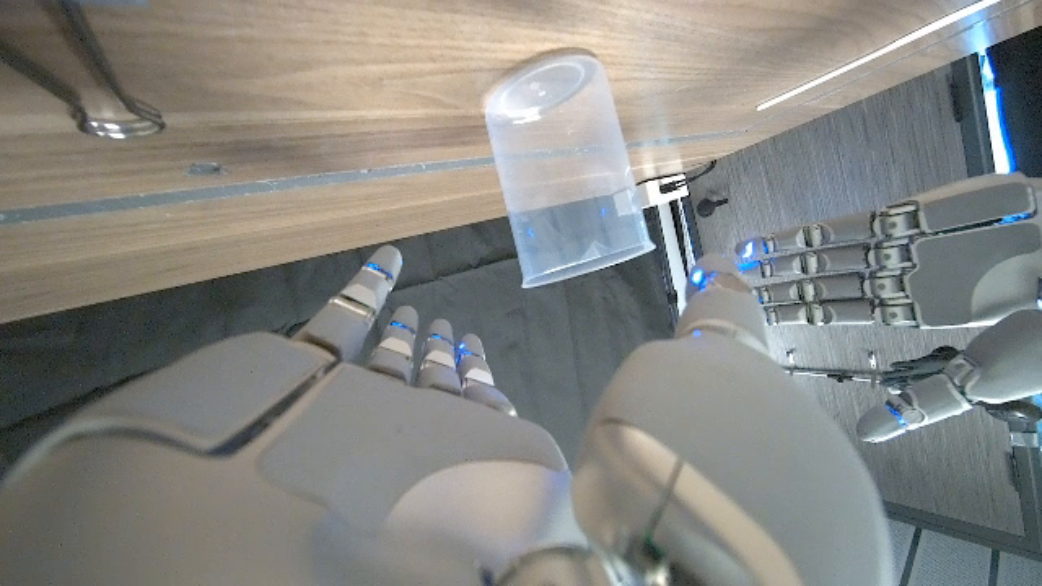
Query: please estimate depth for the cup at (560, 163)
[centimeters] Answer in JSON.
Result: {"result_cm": 17.7}
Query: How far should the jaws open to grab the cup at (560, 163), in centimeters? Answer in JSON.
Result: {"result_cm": 6.6}
